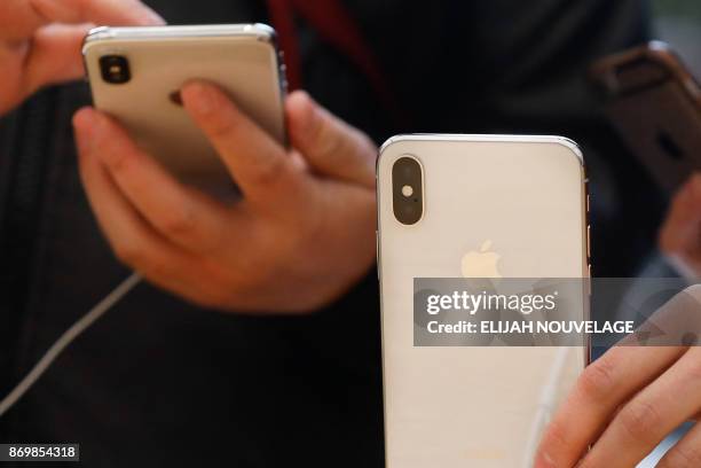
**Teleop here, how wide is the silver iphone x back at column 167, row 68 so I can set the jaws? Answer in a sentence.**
That'd be about 7.1 cm.

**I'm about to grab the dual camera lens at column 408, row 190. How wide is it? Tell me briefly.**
1.1 cm, roughly.

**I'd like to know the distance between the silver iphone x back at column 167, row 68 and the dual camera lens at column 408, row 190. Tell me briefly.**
Estimated: 10.3 cm.

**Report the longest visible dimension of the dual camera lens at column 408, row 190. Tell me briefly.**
Maybe 2.3 cm.

